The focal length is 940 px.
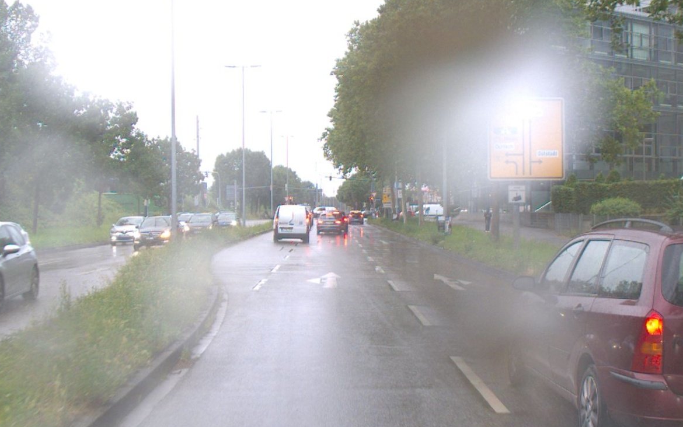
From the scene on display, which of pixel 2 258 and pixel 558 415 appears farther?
pixel 2 258

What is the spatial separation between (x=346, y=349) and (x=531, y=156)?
2228cm

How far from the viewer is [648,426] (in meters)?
5.14

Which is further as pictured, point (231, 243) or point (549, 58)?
point (231, 243)

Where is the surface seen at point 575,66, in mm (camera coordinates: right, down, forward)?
(8708, -5191, 34980)

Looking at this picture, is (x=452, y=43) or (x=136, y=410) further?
(x=452, y=43)

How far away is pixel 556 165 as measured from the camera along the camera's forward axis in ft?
105

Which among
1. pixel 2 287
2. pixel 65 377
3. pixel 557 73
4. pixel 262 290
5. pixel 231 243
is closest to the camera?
pixel 65 377

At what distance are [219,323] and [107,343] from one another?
517 centimetres

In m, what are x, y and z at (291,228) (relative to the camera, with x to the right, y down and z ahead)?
(-2.44, 0.68, 46.13)

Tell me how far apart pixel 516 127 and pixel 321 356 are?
2284 cm

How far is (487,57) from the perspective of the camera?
32.0 metres

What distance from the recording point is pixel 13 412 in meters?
5.68

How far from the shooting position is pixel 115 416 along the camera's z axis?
6.81 meters

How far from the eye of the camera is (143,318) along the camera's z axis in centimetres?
983

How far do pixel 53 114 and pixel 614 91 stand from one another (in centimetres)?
3088

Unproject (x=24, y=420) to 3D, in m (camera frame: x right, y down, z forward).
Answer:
(-1.86, 1.15, 5.53)

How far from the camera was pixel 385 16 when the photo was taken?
36.6m

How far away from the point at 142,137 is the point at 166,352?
2333 inches

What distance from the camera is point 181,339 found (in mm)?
10417

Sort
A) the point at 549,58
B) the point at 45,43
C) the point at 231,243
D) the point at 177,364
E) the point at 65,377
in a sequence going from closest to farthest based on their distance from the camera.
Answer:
the point at 65,377 → the point at 177,364 → the point at 549,58 → the point at 231,243 → the point at 45,43

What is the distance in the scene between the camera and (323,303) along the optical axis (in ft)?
54.3

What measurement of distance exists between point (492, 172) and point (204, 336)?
71.2 feet
